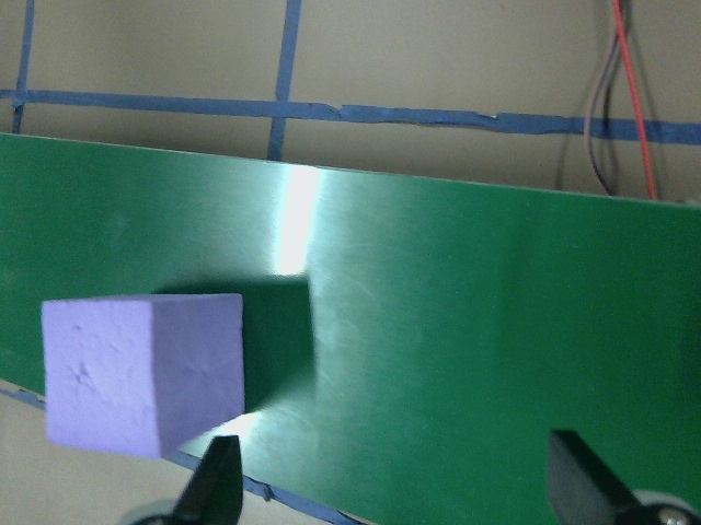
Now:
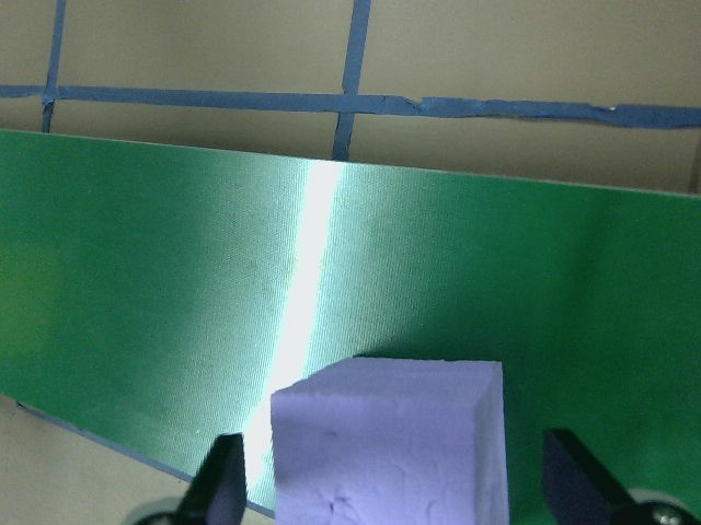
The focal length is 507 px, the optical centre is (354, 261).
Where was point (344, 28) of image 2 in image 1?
[277, 43]
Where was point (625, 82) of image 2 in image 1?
[506, 94]
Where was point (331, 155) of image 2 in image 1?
[266, 155]
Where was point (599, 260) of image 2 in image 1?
[453, 240]
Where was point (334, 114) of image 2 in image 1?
[268, 118]
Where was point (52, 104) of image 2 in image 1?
[21, 107]
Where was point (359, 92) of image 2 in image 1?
[290, 99]
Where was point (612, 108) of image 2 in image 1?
[494, 116]
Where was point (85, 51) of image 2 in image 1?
[51, 59]
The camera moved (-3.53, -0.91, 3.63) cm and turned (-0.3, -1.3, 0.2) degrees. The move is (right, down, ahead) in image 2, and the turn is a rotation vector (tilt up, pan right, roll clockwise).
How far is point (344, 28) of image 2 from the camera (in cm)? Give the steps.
In image 1: (277, 43)
Lens distortion: small
Without the rotation = (277, 43) rotated by (0.3, 1.3, -0.2) degrees = (288, 41)
Disparity in x = 288 − 344 = -56 px
Pixels from centre = 288 − 354 = -66 px
Depth = (focal length × move right − pixels from centre × move ahead) / disparity = (507 × (-3.53) − (-66) × 3.63) / (-56) = (-1789.71 − (-239.58)) / (-56) = -1550.13 / (-56) = 27.7 cm
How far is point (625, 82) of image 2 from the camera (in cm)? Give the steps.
In image 1: (506, 94)
Lens distortion: small
Without the rotation = (506, 94) rotated by (0.3, 1.3, -0.2) degrees = (518, 89)
Disparity in x = 518 − 625 = -107 px
Pixels from centre = 518 − 354 = 164 px
Depth = (focal length × move right − pixels from centre × move ahead) / disparity = (507 × (-3.53) − 164 × 3.63) / (-107) = (-1789.71 − 595.32) / (-107) = -2385.03 / (-107) = 22.3 cm
